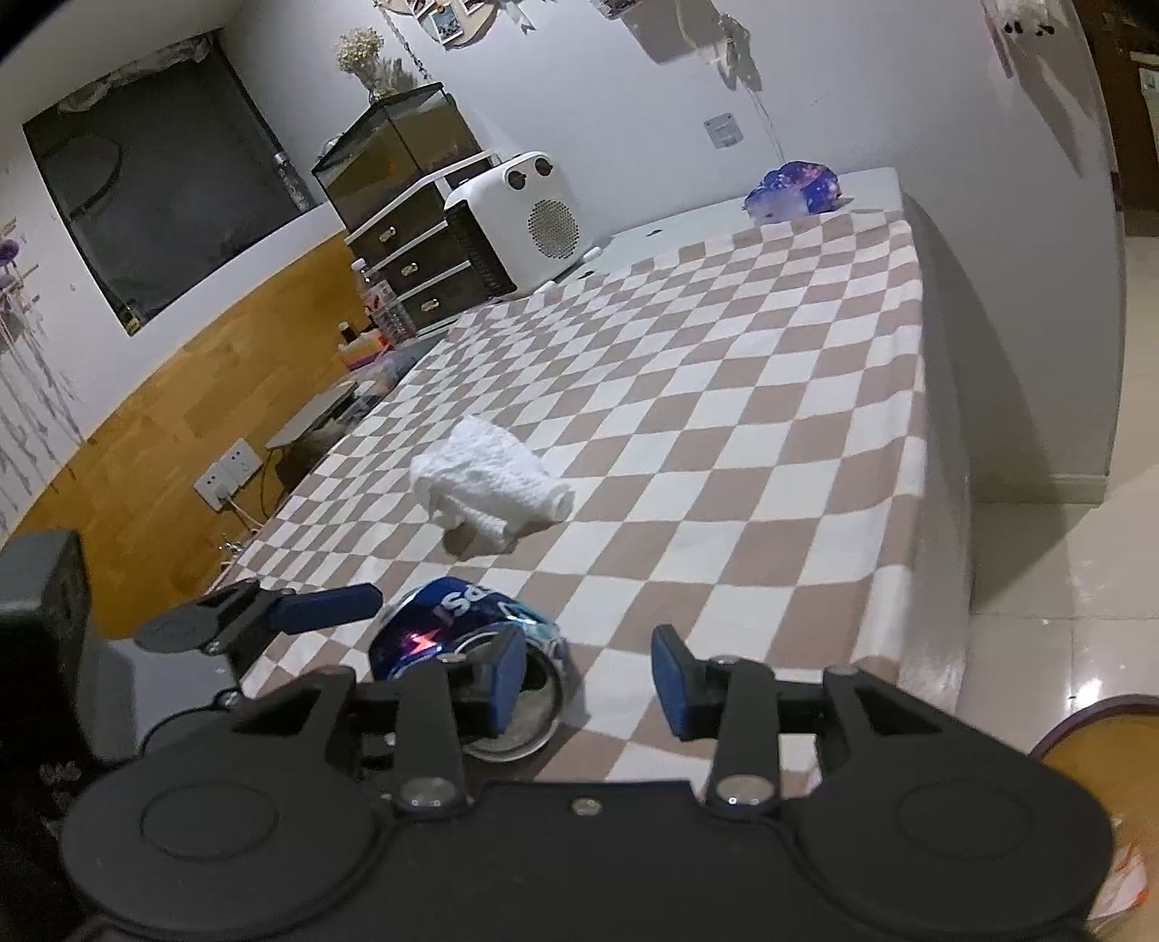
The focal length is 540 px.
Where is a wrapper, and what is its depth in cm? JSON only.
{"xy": [797, 188], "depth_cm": 53.9}
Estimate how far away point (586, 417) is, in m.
0.424
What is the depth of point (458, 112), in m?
0.888
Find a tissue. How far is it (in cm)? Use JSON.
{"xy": [490, 489], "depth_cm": 33.1}
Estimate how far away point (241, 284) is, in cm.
104.5
